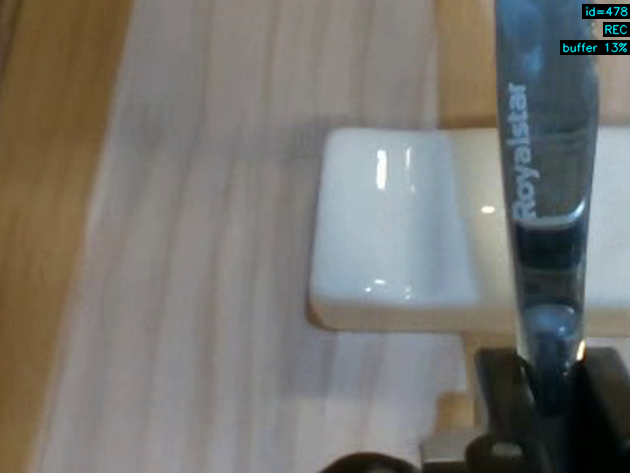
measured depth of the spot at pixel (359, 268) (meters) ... 0.246
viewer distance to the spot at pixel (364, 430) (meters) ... 0.253
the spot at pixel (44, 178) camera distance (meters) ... 0.281
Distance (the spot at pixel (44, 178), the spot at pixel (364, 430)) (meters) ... 0.100
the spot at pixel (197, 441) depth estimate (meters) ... 0.258
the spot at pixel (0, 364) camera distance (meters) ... 0.269
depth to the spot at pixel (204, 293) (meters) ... 0.268
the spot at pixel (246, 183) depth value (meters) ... 0.273
